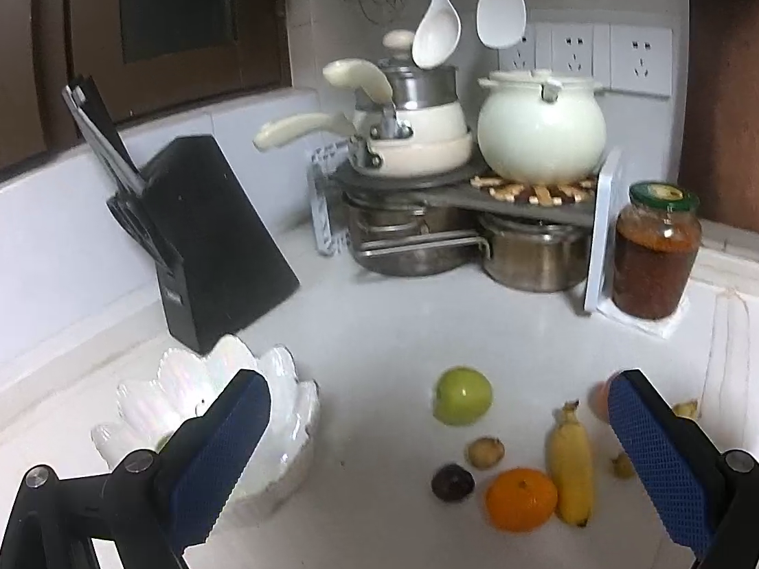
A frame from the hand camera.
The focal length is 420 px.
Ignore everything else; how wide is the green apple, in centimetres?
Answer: I'd estimate 4.7 centimetres.
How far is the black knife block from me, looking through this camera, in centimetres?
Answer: Roughly 42.9 centimetres.
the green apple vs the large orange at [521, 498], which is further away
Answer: The green apple is the farther one.
